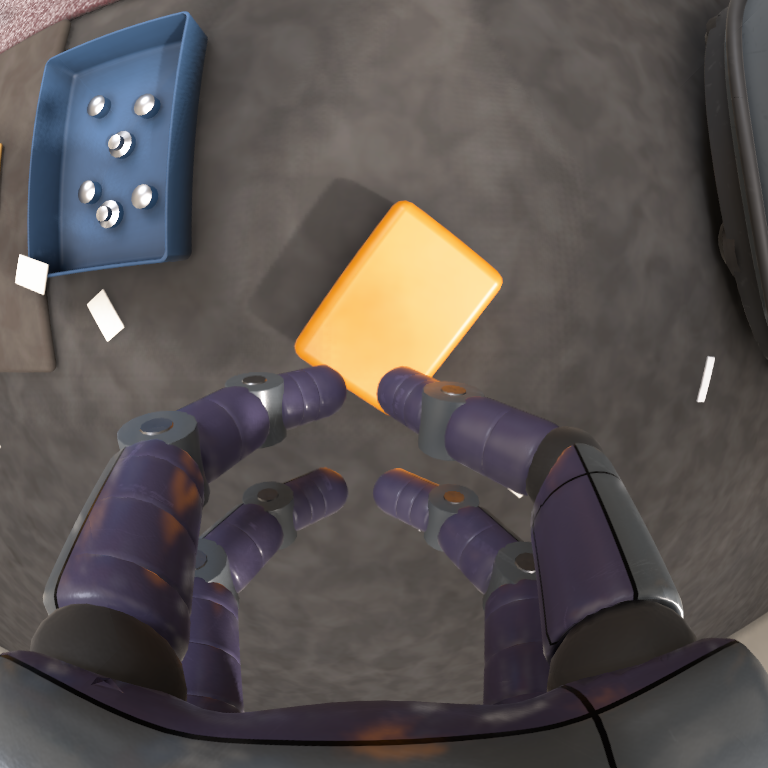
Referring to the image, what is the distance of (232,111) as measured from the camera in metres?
0.257

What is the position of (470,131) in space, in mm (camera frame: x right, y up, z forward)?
(73, 213, 276)

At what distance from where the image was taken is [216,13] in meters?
0.217

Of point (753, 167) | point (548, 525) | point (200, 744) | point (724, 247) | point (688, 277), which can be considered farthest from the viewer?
point (688, 277)

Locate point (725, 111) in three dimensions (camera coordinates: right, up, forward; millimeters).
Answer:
(334, 267, 206)

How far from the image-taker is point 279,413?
0.119 meters

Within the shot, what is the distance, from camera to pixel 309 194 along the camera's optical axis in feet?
0.945

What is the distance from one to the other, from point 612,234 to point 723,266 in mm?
185

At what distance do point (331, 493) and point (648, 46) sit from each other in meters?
0.519

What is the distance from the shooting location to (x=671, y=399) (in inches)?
14.73

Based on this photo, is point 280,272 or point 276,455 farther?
point 276,455

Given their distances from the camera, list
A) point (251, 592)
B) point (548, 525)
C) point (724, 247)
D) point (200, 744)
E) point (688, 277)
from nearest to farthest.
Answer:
point (200, 744) → point (548, 525) → point (724, 247) → point (688, 277) → point (251, 592)

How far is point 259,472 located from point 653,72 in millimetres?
602

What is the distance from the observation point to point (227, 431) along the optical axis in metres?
0.096

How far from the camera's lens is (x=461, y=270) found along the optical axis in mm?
263

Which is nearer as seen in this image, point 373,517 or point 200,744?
point 200,744

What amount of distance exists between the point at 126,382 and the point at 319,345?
21.8 cm

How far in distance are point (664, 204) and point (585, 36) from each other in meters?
0.193

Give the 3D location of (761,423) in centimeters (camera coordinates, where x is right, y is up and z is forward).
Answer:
(59.5, -6.2, 40.6)

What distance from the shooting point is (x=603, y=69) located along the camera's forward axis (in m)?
0.251

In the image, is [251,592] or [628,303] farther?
[251,592]

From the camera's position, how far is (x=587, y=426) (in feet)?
1.233

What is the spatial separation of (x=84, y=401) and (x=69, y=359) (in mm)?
48
